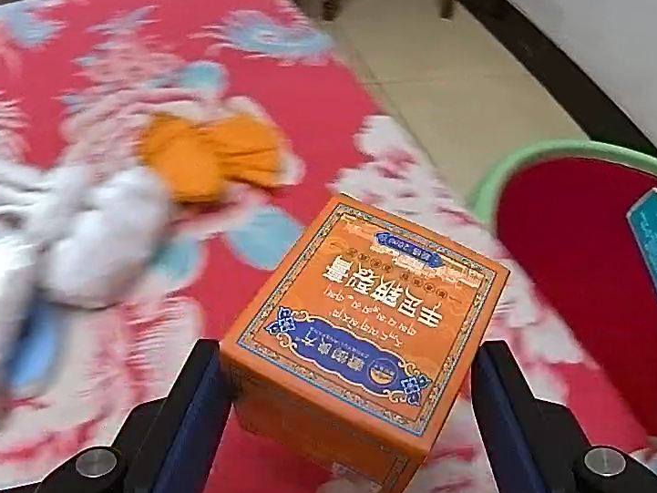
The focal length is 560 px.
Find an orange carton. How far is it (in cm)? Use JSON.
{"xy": [351, 355], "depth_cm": 10.5}
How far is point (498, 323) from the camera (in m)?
0.234
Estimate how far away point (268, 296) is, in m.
0.112
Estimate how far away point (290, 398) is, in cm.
10.3
